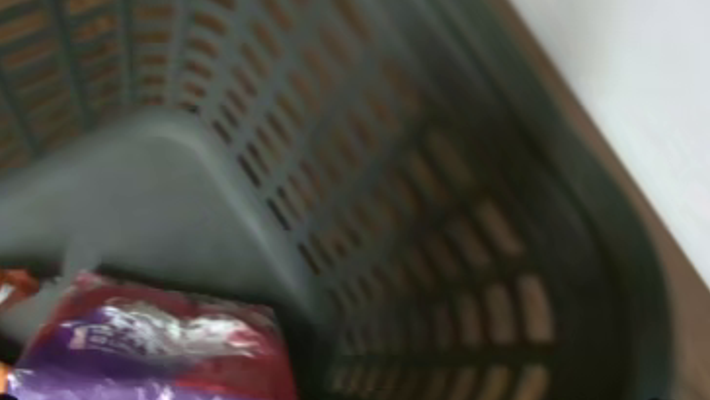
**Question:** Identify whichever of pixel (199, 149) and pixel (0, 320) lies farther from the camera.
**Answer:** Pixel (199, 149)

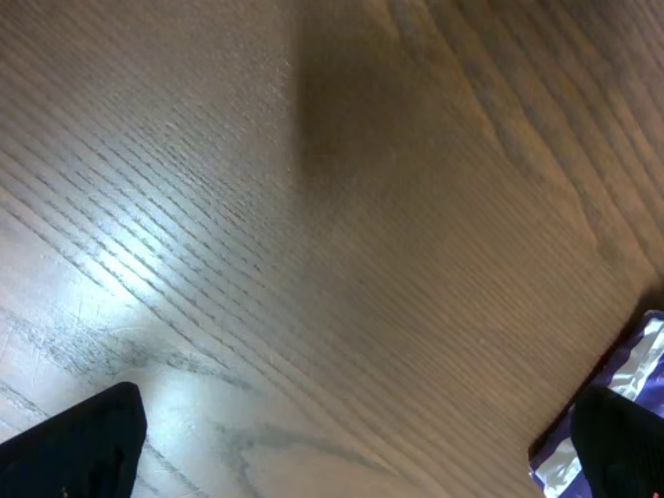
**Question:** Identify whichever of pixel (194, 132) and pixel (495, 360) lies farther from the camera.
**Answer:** Pixel (495, 360)

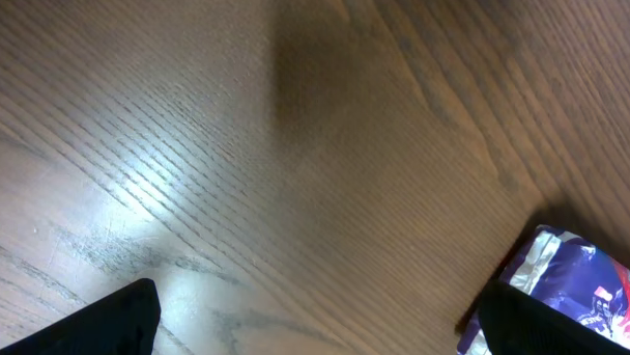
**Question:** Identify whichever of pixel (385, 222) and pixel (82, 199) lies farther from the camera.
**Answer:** Pixel (385, 222)

